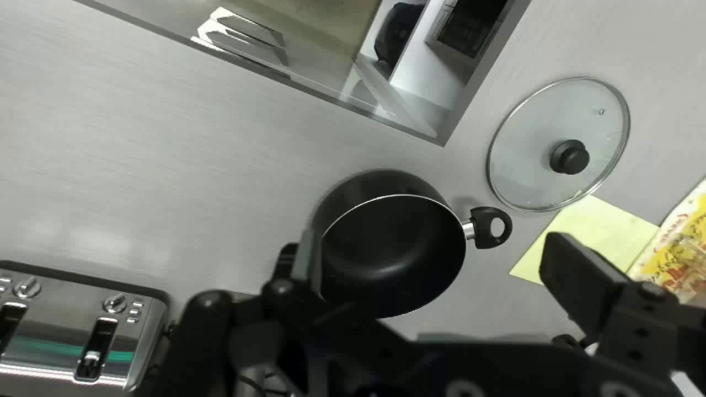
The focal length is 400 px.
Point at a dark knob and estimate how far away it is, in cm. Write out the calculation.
Location: (570, 157)
Opposite edges: (569, 140), (569, 174)
Apparent size = 174 - 140 = 34 px
True size ≈ 5.6 cm
Depth = focal length × true size / apparent size = 400 × 5.6 / 34 = 65.9 cm
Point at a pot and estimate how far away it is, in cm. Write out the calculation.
Location: (395, 235)
Opposite edges: (314, 215), (457, 272)
Apparent size = √((457 - 314)² + (272 - 215)²) = 154 px
True size ≈ 25.9 cm
Depth = focal length × true size / apparent size = 400 × 25.9 / 154 = 67.3 cm
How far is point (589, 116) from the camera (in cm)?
66.7
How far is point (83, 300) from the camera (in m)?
0.645
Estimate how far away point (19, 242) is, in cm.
61.9
